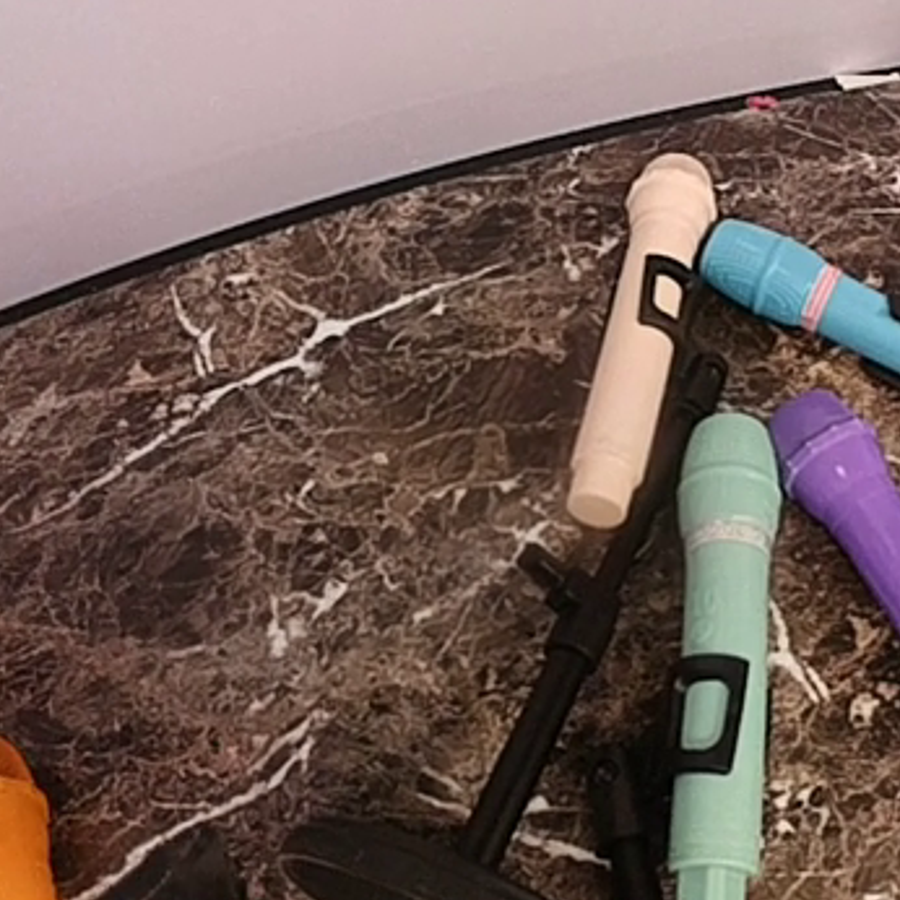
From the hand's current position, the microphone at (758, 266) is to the right.
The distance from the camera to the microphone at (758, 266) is 45 cm.
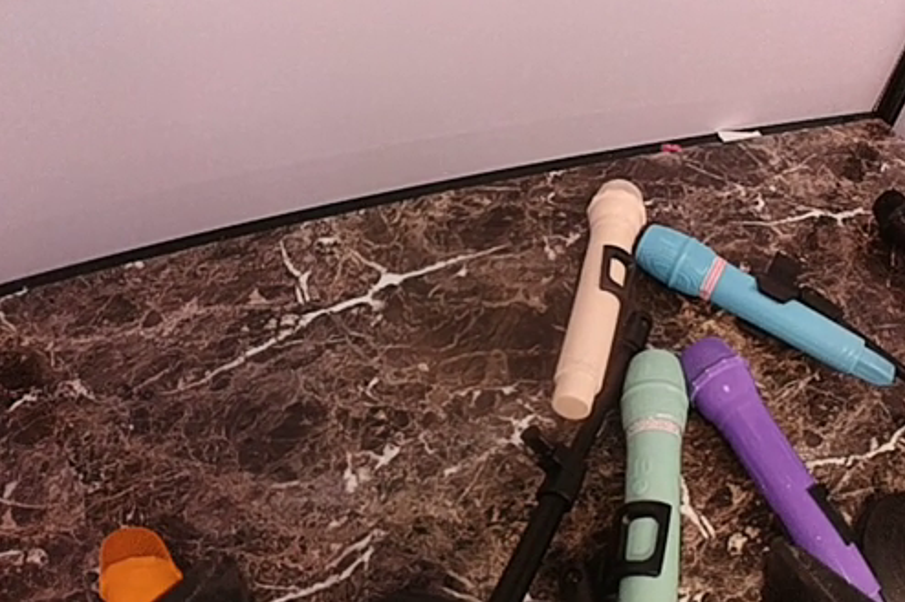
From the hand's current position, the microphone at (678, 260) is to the right.
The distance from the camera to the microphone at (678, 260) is 48 cm.
